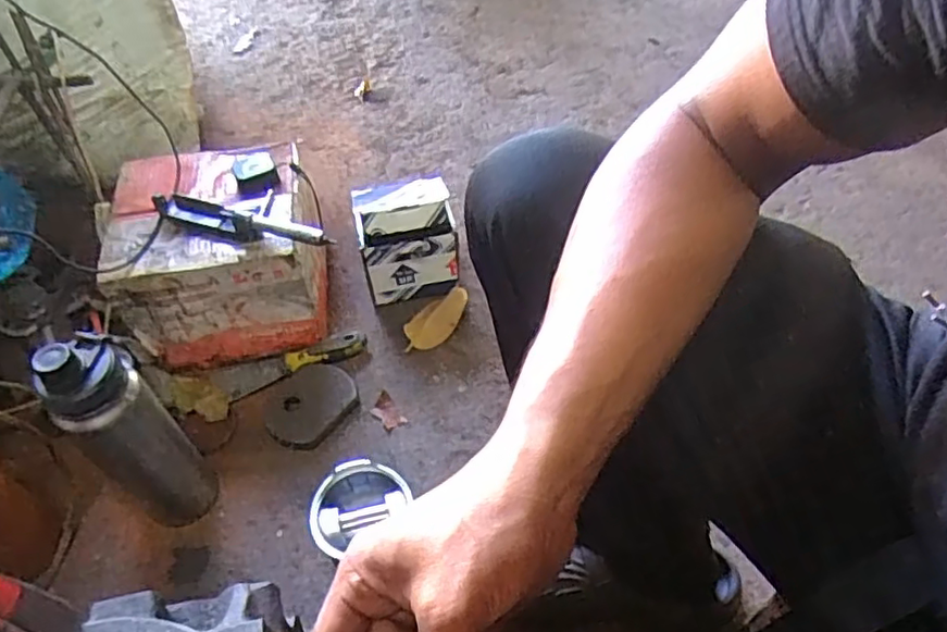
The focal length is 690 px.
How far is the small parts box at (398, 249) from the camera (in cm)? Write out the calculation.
Endpoints: (396, 181), (420, 296)
Real size ~ 15.7 cm
Apparent size = sqrt((420 - 396)**2 + (296 - 181)**2) = 117 px
Depth = focal length * real size / apparent size = 690 * 15.7 / 117 = 92.6 cm
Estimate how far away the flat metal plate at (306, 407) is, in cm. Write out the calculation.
Endpoints: (273, 439), (346, 372)
Real size ~ 12.1 cm
Apparent size = sqrt((346 - 273)**2 + (439 - 372)**2) = 99 px
Depth = focal length * real size / apparent size = 690 * 12.1 / 99 = 84.3 cm
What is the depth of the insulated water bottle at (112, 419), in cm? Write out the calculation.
Endpoints: (56, 342), (185, 525)
Real size ~ 22.0 cm
Apparent size = sqrt((185 - 56)**2 + (525 - 342)**2) = 224 px
Depth = focal length * real size / apparent size = 690 * 22.0 / 224 = 67.8 cm
